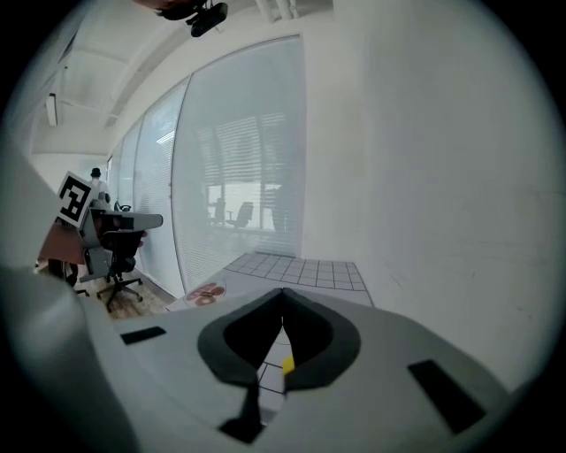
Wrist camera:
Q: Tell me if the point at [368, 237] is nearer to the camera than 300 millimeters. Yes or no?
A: No.
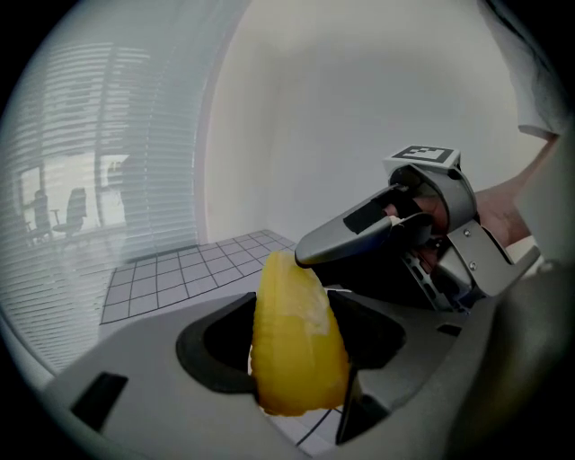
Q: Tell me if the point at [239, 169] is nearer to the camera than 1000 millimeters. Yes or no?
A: Yes.
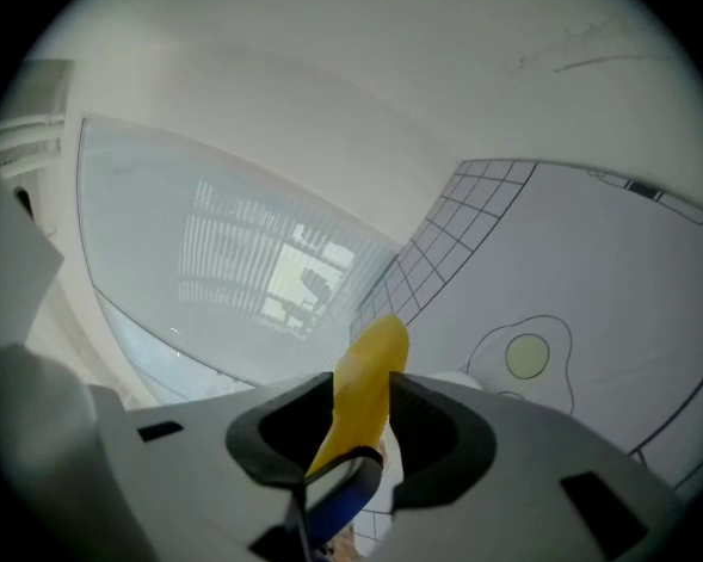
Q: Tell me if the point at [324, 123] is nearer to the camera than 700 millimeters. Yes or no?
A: Yes.
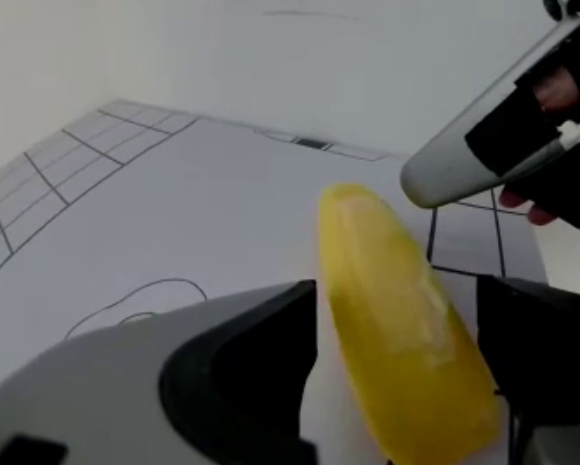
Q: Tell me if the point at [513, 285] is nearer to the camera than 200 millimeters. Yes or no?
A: Yes.
